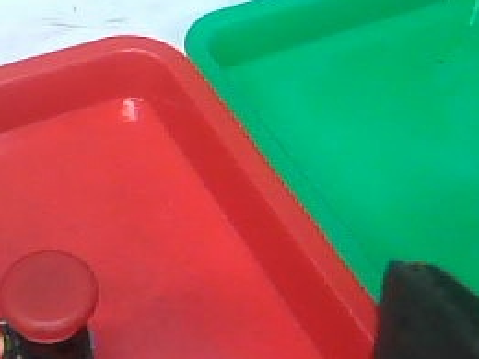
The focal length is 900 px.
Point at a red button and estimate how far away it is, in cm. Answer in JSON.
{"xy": [50, 288], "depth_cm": 34.4}
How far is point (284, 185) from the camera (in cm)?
45.5
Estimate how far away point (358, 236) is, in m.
0.473
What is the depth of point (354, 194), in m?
0.493
